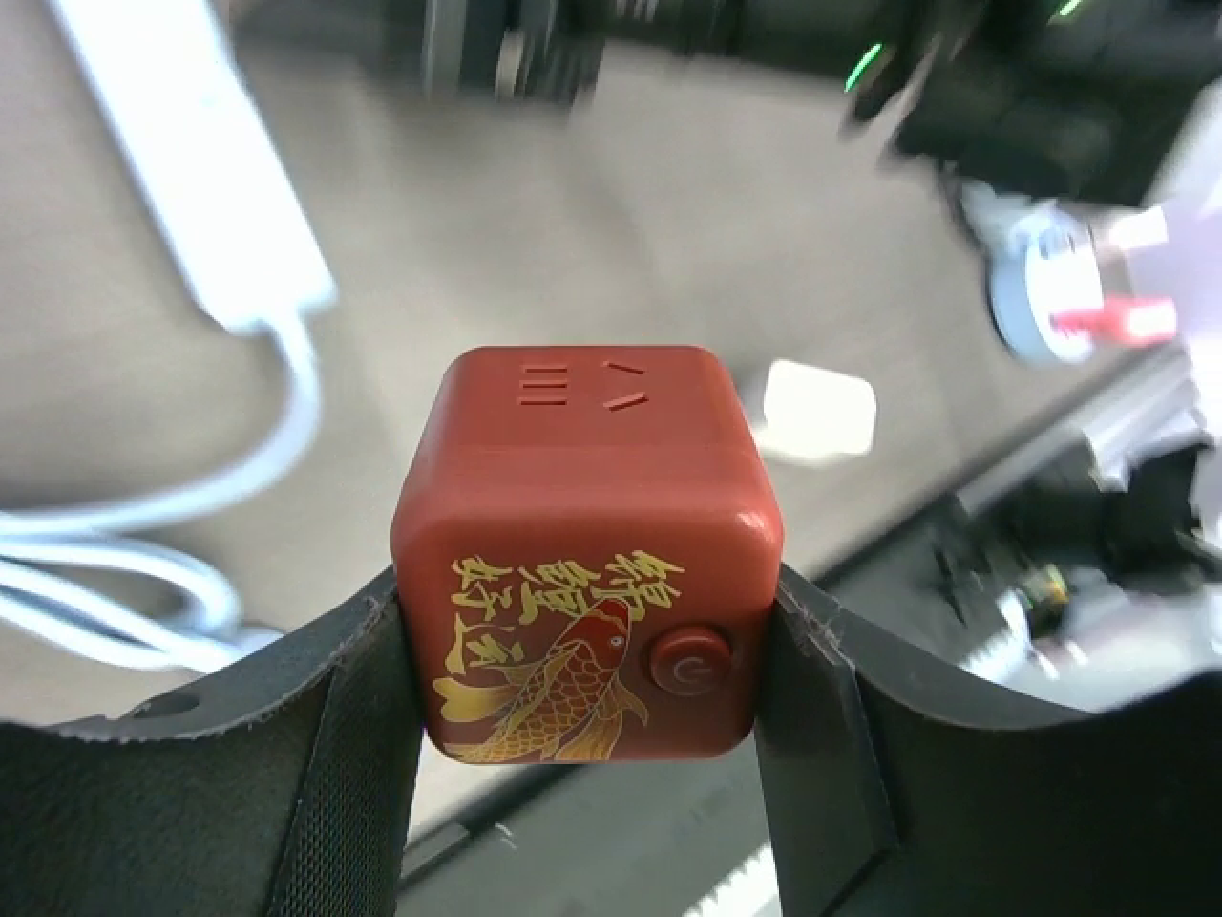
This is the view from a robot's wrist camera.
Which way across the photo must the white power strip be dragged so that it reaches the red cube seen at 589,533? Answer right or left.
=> right
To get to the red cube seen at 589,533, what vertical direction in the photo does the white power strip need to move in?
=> down
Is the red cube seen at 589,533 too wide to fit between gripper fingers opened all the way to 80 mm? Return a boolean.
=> false
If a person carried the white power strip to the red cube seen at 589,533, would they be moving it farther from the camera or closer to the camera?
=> closer
